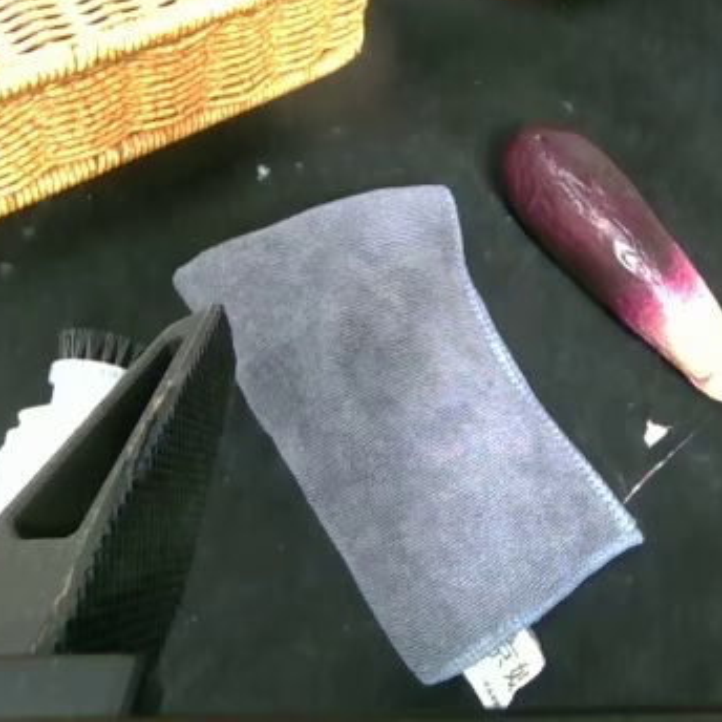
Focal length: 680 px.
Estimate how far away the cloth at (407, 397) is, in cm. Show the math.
Real span ≈ 16.7 cm
Edge pixels: (297, 215), (540, 617)
Span in pixels = √((540 − 297)² + (617 − 215)²) = 470 px
Depth = focal length × real span / span in pixels = 680 × 16.7 / 470 = 24.2 cm
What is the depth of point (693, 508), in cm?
29.1
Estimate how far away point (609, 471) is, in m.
0.286
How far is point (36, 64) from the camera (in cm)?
20.0
